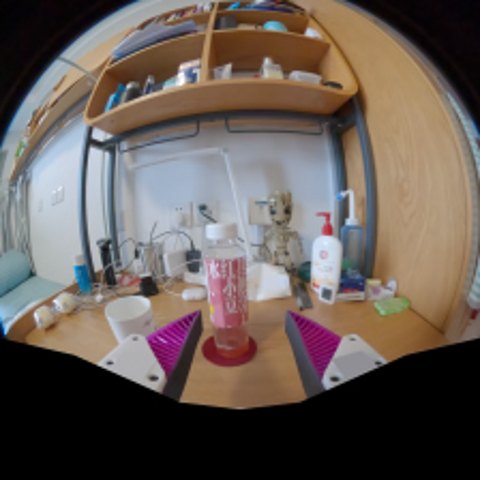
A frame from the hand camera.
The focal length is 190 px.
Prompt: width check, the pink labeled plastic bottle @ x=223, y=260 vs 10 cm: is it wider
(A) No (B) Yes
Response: A

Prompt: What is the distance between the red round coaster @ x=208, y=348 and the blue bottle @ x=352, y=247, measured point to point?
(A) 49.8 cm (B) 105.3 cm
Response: A

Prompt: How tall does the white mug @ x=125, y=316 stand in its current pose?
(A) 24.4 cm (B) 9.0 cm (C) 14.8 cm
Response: B

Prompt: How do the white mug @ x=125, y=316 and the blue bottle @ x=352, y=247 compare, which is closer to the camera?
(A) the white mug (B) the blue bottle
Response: A

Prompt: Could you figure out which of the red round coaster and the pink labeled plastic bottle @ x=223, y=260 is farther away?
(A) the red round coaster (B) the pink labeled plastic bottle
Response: A

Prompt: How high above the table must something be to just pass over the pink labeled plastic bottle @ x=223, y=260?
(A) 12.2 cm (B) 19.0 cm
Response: B

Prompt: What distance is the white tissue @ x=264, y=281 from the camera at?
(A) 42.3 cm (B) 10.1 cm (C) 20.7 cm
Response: A

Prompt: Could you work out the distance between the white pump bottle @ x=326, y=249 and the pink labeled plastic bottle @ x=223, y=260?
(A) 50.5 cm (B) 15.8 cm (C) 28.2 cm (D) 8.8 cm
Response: C

